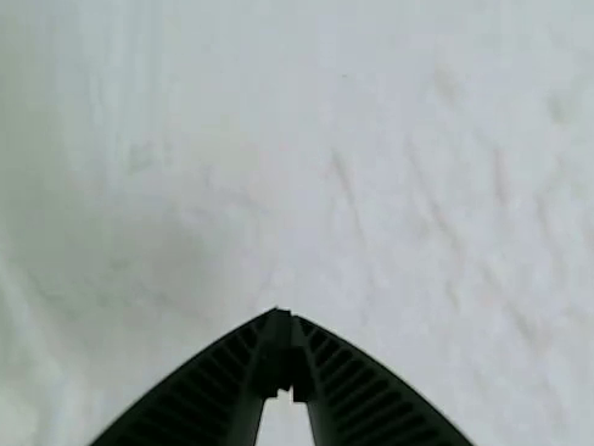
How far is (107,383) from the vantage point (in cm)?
17.6

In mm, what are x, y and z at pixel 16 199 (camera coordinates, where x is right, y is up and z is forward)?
(-90, 8, 180)

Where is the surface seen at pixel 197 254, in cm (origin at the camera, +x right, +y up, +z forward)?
(-3.2, -1.0, 17.6)

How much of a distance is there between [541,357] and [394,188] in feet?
0.23

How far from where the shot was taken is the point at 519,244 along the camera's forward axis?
0.17 m

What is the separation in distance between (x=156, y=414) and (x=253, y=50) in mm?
121

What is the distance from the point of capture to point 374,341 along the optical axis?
17.3 centimetres

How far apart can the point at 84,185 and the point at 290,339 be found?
93mm

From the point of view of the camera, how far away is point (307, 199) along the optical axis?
17.5cm

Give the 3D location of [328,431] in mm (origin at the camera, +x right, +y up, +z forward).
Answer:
(5, -36, 93)

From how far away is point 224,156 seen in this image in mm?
177

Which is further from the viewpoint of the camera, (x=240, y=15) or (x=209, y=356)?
(x=240, y=15)

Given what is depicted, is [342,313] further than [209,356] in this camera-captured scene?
Yes

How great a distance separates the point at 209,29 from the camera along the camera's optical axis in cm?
17.8

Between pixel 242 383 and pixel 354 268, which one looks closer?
pixel 242 383

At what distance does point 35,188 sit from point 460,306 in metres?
0.14

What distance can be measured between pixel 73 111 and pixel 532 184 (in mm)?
146

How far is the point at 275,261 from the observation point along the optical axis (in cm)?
17.5

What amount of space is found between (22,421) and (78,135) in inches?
3.63

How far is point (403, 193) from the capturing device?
0.570 ft

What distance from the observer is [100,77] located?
0.589 feet
